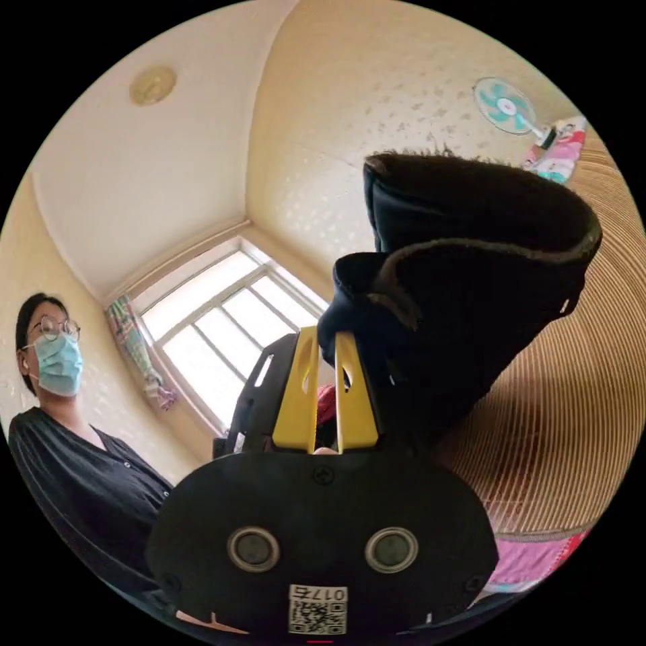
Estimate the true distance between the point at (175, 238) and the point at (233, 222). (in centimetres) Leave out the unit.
98.6
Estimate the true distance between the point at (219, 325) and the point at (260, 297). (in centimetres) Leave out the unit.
67.6
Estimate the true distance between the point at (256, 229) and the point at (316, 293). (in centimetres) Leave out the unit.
149.7
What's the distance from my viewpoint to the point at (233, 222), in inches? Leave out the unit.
98.3
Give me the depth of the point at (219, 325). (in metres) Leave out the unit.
2.159
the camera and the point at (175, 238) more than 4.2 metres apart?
no
